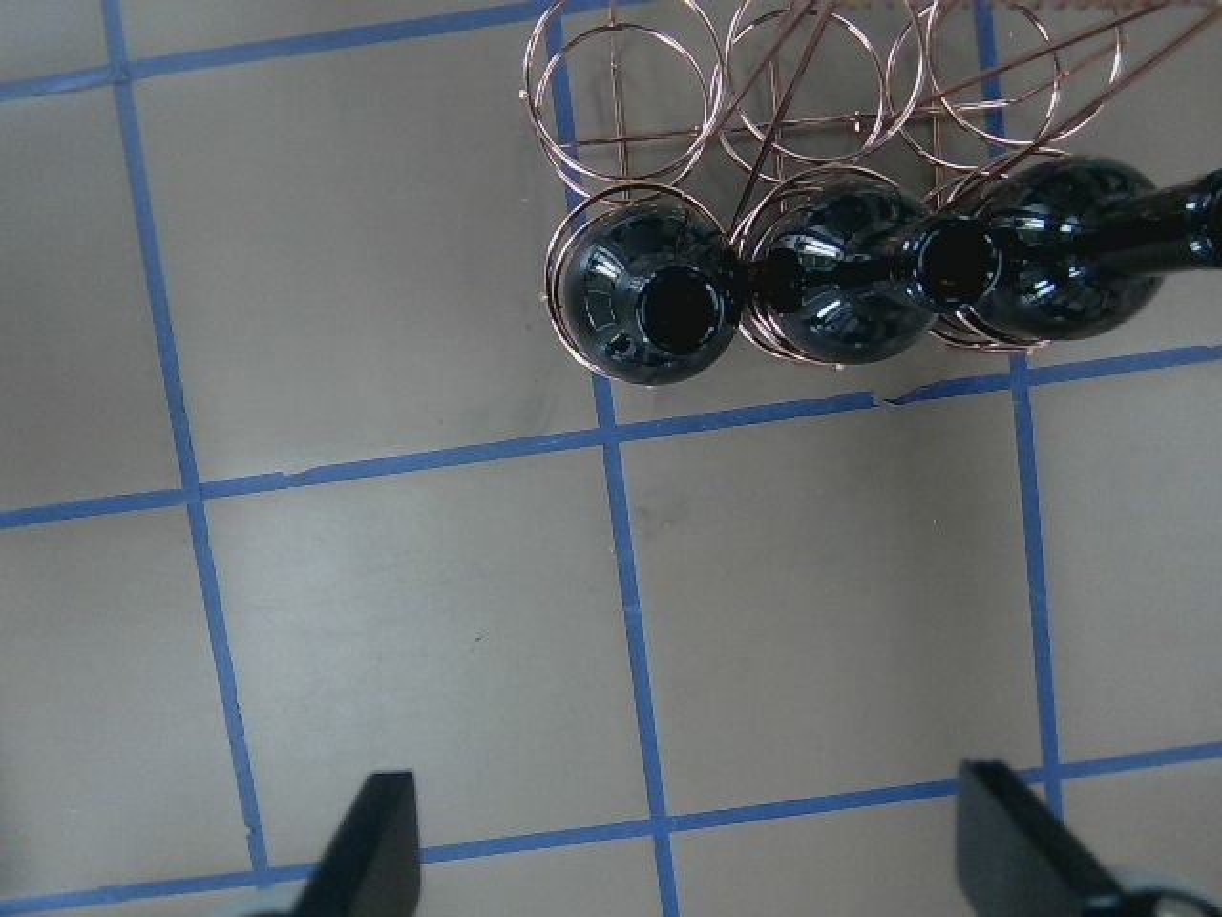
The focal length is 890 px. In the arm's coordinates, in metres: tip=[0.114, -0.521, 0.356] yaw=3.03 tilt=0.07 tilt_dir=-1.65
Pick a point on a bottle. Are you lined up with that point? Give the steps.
Bottle: at (1083, 228)
Going straight down, the gripper lands at: (639, 531)
Gap right in the picture ≈ 0.159 m
Gap up in the picture ≈ 0.131 m
Picture right, in the arm's axes = (cos(yaw), sin(yaw)) = (cos(3.03), sin(3.03)) = (-0.994, 0.111)
Picture up, in the arm's axes = (-sin(yaw), cos(yaw)) = (-0.111, -0.994)
Move = gap right × picture right + gap up × picture up = 0.159 × (-0.994, 0.111) + 0.131 × (-0.111, -0.994) = (-0.173, -0.113) m
Target = tip + move = (0.114, -0.521) + (-0.173, -0.113) = (-0.059, -0.634) m
Length of the move = √((-0.173)² + (-0.113)²) = 0.207 m
Lined up (within 0.02 m)? 0.207 ≥ 0.02, so no
